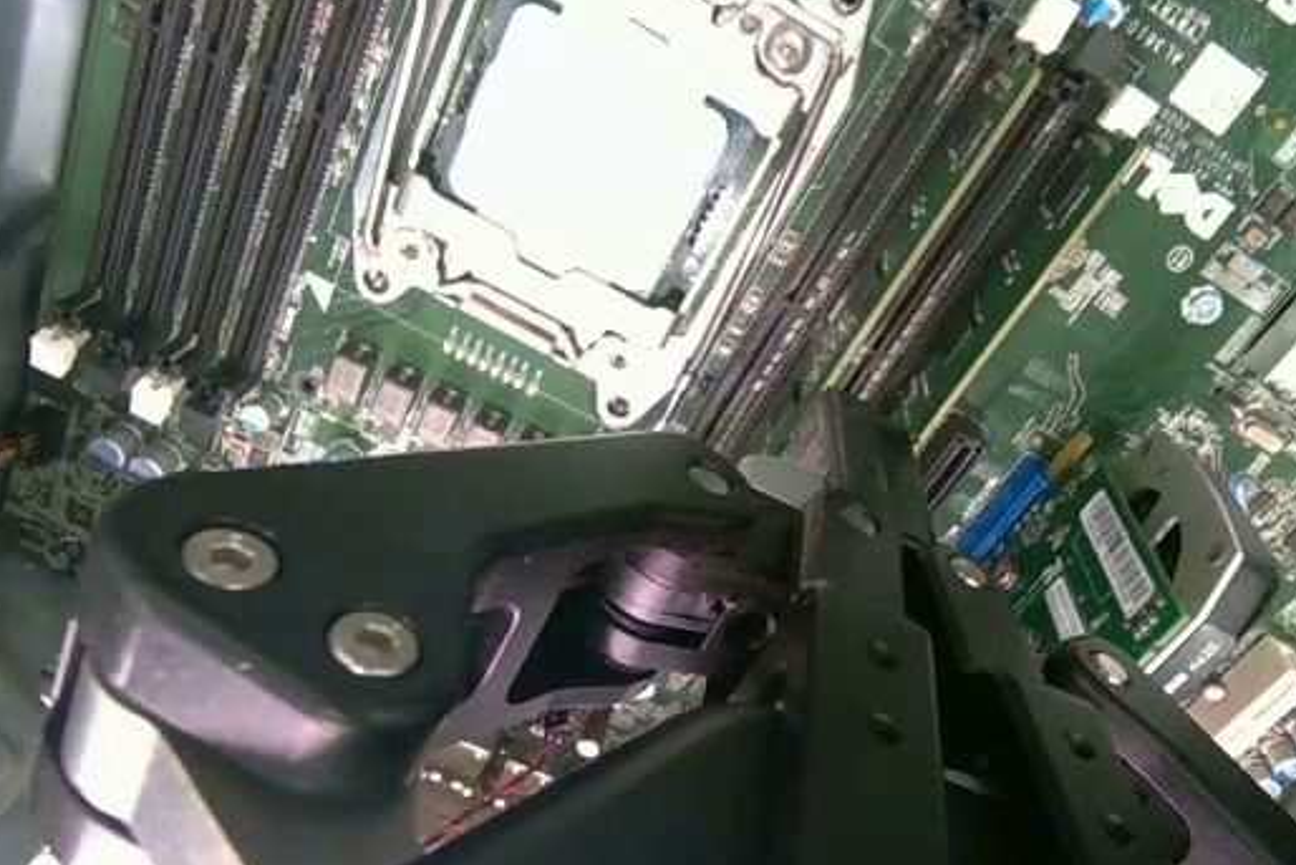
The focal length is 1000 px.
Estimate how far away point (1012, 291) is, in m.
0.177
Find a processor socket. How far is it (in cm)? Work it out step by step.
Location: (611, 109)
Edge pixels: (387, 95), (782, 211)
Size in the image = √((782 - 387)² + (211 - 95)²) = 412 px
Actual size ≈ 7.7 cm
Distance from the camera = focal length · actual size / size in the image = 1000 · 7.7 / 412 = 18.7 cm
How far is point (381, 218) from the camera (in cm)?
19.8
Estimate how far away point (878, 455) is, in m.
0.152
